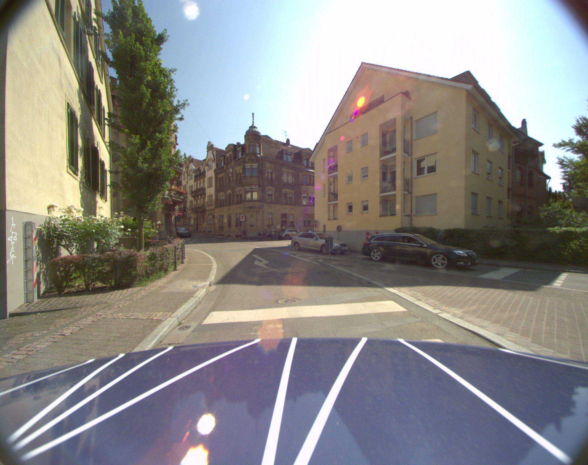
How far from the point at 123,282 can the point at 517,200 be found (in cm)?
3003

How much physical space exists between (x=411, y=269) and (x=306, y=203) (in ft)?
102

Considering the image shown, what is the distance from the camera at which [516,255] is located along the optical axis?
10.1 metres

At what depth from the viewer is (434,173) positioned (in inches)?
668

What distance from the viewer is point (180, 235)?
29856mm

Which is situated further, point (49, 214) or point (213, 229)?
point (213, 229)

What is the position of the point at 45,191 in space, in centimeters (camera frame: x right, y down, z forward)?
(-568, -98, 469)

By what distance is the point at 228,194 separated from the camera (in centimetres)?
3396

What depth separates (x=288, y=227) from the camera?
3312 centimetres

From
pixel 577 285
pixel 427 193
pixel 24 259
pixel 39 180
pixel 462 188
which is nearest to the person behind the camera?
pixel 24 259

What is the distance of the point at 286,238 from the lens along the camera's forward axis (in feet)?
93.3

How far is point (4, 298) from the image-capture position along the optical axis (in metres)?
3.34

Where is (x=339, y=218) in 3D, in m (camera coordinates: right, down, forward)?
(4.21, -1.57, 19.44)

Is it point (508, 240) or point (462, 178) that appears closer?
point (508, 240)

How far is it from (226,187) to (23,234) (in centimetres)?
3228

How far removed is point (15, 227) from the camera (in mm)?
3632

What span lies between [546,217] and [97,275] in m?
23.2

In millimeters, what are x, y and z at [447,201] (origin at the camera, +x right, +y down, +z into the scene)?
(9912, -2197, 13471)

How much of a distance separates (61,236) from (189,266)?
4116 millimetres

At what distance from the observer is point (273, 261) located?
11.1m

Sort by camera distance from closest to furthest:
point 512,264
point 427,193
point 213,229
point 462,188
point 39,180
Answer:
point 39,180, point 512,264, point 462,188, point 427,193, point 213,229

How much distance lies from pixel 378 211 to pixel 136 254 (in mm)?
15571

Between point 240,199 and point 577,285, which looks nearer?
point 577,285
